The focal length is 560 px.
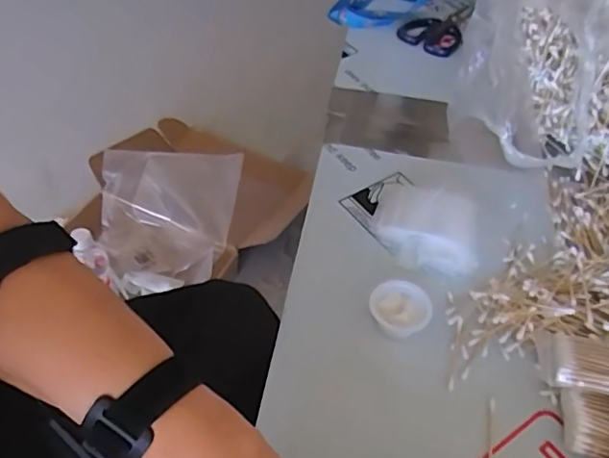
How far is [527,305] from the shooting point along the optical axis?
20.06 inches

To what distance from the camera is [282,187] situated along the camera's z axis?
49.99 inches

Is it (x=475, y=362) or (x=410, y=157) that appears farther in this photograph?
(x=410, y=157)

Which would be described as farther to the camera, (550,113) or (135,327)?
(550,113)

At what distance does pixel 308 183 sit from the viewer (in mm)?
1273

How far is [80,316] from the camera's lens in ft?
0.963

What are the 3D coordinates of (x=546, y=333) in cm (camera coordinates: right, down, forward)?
(21.3, 9.2, 49.3)

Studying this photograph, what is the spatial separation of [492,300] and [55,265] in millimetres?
384

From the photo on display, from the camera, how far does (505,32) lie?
0.633m

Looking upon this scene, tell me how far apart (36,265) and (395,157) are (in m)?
0.455

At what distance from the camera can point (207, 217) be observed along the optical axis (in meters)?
1.052

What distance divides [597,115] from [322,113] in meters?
0.703

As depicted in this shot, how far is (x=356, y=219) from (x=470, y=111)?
17.7cm

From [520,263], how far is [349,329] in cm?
18.8

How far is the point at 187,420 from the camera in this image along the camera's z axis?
0.938ft

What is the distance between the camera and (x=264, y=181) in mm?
1282

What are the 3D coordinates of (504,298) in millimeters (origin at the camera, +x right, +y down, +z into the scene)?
(186, 65, 518)

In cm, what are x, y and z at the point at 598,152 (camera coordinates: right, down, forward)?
(33.3, -8.6, 63.1)

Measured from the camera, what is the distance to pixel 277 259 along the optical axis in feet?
3.654

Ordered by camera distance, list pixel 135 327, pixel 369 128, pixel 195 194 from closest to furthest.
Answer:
pixel 135 327
pixel 369 128
pixel 195 194

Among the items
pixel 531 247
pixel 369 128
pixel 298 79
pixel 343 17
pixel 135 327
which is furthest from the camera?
pixel 298 79

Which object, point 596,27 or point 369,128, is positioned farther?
point 369,128

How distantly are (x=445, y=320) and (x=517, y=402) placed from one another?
0.291 ft
